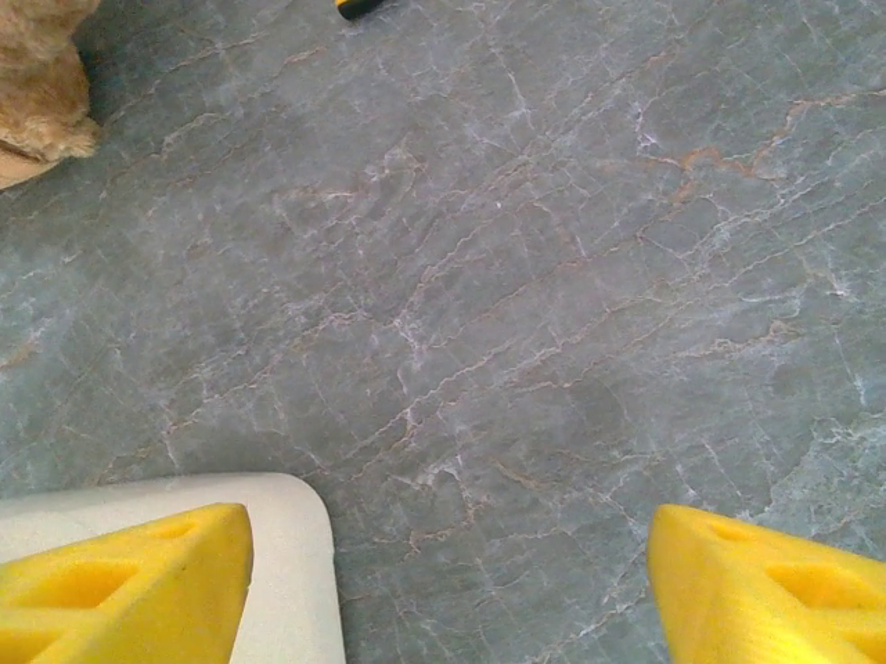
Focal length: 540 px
Q: Distance from the jaw tips to the brown stuffed toy @ (47, 127) along the approach axis (inches)? Just the number.
A: 9.6
Q: Sideways, where's the brown stuffed toy @ (47, 127) compared to the fingertips (inches)?
A: 8.6 to the left
Q: What's the image-vertical offset of the brown stuffed toy @ (47, 127) from the gripper's line in the wrist camera (inches)?
A: 1.7 up
